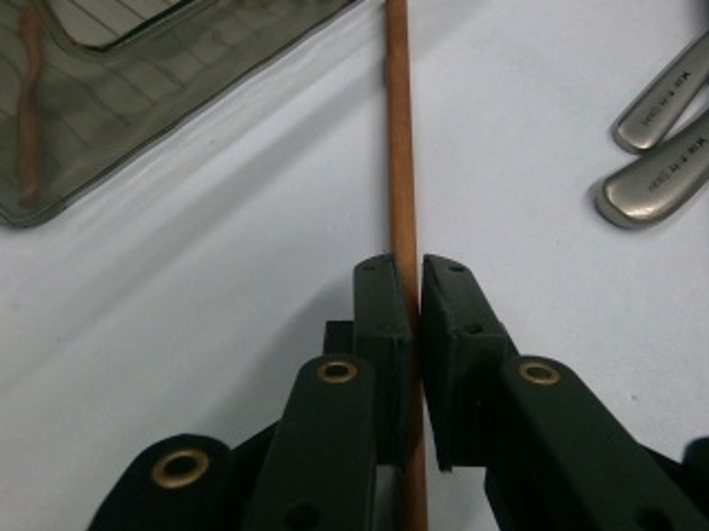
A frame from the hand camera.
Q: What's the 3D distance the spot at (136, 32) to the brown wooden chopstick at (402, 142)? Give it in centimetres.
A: 7.0 cm
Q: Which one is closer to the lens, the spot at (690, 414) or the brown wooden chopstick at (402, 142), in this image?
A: Closer: the spot at (690, 414)
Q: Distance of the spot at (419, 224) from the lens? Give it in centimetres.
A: 12.7 cm, roughly.
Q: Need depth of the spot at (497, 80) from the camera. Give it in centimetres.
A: The camera is 15.3 cm from the spot at (497, 80).
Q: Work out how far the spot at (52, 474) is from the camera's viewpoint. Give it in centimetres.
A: Estimated at 9.8 cm.
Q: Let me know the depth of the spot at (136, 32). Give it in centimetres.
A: Roughly 10.7 cm.
